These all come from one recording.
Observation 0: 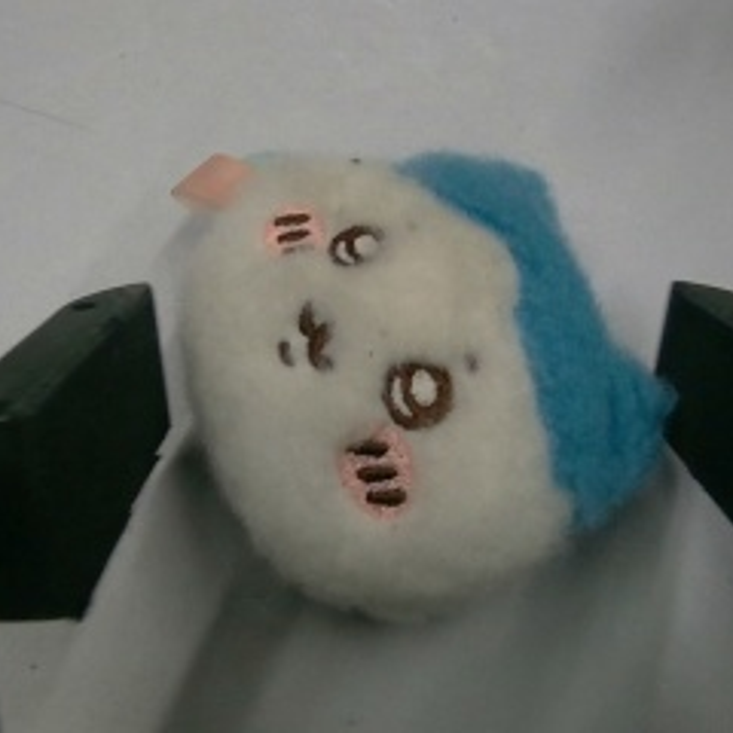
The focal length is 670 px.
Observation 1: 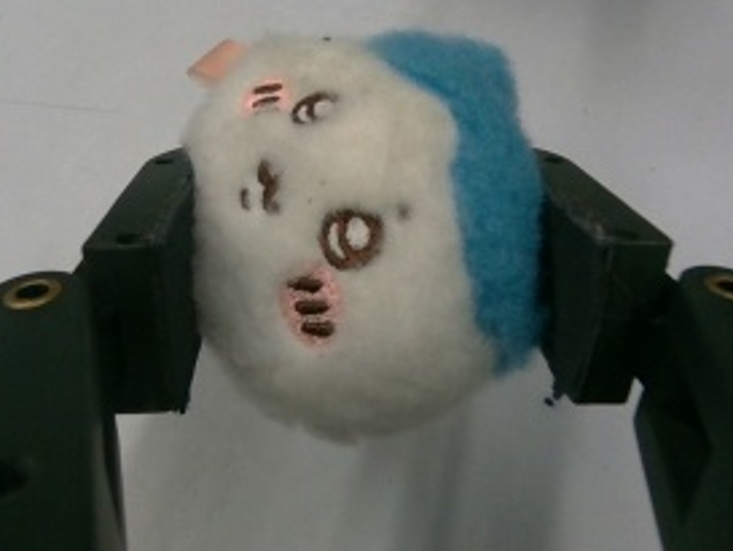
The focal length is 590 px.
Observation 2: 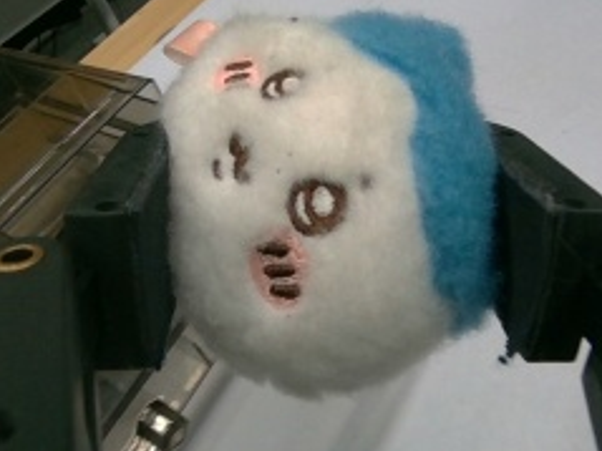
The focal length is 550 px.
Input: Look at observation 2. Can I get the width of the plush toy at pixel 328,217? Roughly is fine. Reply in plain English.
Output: My estimate is 5 centimeters.
